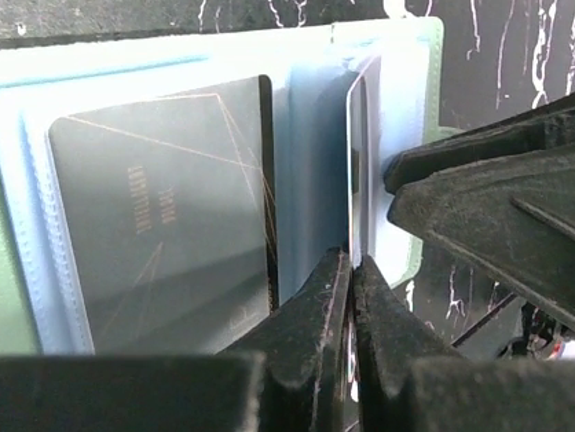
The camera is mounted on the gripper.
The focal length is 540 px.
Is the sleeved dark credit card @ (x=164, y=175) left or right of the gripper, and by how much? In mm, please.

39 left

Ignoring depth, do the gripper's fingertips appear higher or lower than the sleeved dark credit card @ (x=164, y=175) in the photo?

lower

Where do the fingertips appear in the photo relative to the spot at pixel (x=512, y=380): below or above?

above

